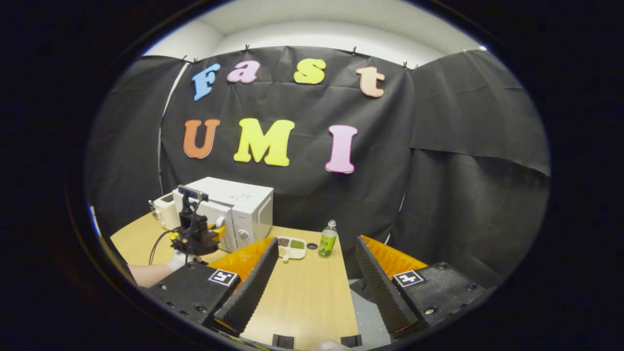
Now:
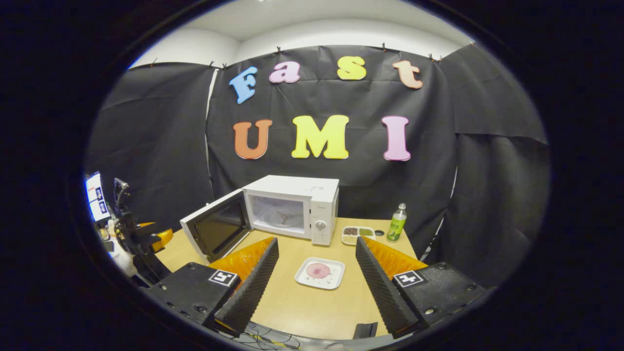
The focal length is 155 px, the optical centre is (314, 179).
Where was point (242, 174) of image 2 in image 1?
[187, 172]
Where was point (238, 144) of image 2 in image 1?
[186, 141]
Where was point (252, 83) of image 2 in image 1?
[211, 80]
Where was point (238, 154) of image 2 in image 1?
[185, 152]
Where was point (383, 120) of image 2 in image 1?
[330, 128]
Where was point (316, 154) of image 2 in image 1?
[257, 159]
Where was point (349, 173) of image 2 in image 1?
[288, 182]
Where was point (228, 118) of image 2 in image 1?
[182, 115]
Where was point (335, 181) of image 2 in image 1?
[268, 189]
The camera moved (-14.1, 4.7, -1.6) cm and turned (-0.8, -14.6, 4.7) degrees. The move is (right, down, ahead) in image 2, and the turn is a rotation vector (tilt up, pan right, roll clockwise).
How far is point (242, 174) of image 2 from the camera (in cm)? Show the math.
Same point in image 1: (187, 172)
Lens distortion: too large to triangulate
Estimated depth ≈ 109.3 cm
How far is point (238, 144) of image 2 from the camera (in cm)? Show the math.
Same point in image 1: (186, 141)
Lens distortion: too large to triangulate
Estimated depth ≈ 103.1 cm
